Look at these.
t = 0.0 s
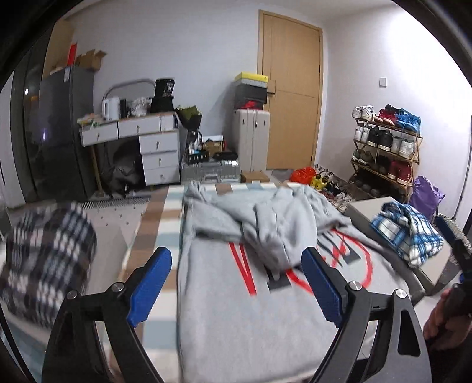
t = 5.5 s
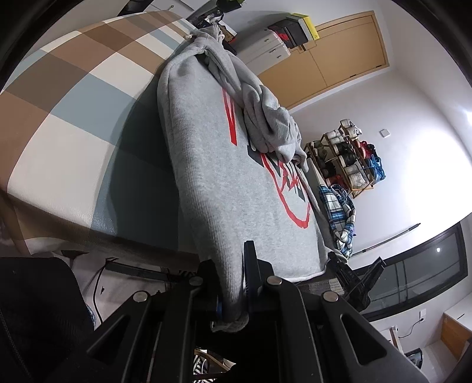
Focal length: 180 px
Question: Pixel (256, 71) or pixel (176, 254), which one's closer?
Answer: pixel (176, 254)

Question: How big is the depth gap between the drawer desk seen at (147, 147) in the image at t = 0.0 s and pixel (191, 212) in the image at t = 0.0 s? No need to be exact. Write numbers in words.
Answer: three feet

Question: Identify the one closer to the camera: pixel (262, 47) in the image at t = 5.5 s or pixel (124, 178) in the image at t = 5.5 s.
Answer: pixel (124, 178) in the image at t = 5.5 s

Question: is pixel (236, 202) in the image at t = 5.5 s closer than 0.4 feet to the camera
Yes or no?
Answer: no

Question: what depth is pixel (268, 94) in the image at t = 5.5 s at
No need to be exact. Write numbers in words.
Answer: one foot

